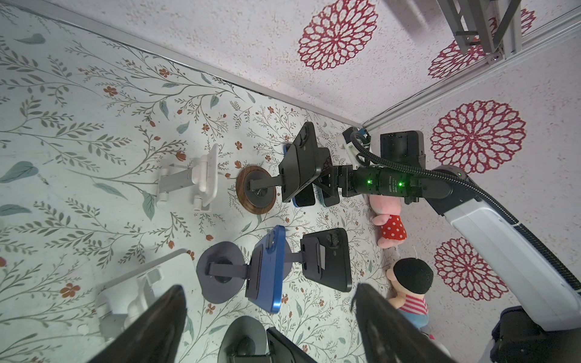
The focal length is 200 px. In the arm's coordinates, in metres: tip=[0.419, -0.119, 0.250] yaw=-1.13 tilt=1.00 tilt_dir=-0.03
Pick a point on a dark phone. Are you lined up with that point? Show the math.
Dark phone: at (336, 274)
Going straight down, the gripper lands at: (167, 277)
Offset right in the picture ≈ 0.171 m
Offset up in the picture ≈ 0.002 m
Picture right, in the arm's axes = (cos(yaw), sin(yaw)) = (cos(-1.13), sin(-1.13)) = (0.427, -0.904)
Picture up, in the arm's axes = (-sin(yaw), cos(yaw)) = (0.904, 0.427)
Move = offset right · picture right + offset up · picture up = 0.171 · (0.427, -0.904) + 0.002 · (0.904, 0.427) = (0.075, -0.154) m
New position = tip + move = (0.419, -0.119) + (0.075, -0.154) = (0.494, -0.273) m
Length of the move = √(0.075² + (-0.154)²) = 0.171 m
Lined up (within 0.02 m)? 0.171 ≥ 0.02, so no
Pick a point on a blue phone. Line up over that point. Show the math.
Blue phone: at (269, 295)
Going straight down, the gripper lands at: (167, 277)
Offset right in the picture ≈ 0.055 m
Offset up in the picture ≈ -0.010 m
Picture right, in the arm's axes = (cos(yaw), sin(yaw)) = (cos(-1.13), sin(-1.13)) = (0.427, -0.904)
Picture up, in the arm's axes = (-sin(yaw), cos(yaw)) = (0.904, 0.427)
Move = offset right · picture right + offset up · picture up = 0.055 · (0.427, -0.904) + (-0.010) · (0.904, 0.427) = (0.014, -0.054) m
New position = tip + move = (0.419, -0.119) + (0.014, -0.054) = (0.433, -0.173) m
Length of the move = √(0.014² + (-0.054)²) = 0.056 m
Lined up before moving (within 0.02 m)? 0.056 ≥ 0.02, so no
